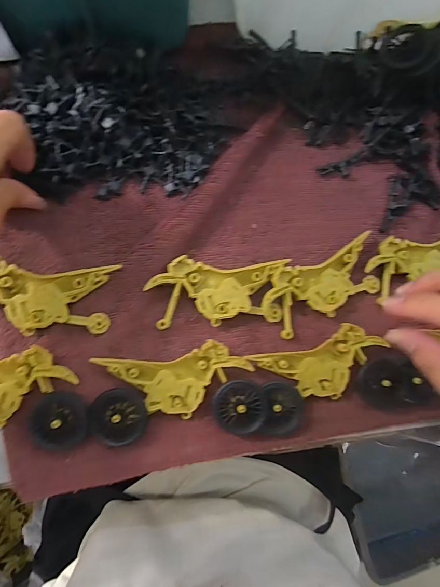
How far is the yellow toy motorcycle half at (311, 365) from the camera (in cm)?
23.5
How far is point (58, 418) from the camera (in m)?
0.202
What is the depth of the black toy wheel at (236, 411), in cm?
22.2
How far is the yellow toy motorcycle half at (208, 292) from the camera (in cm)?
23.5
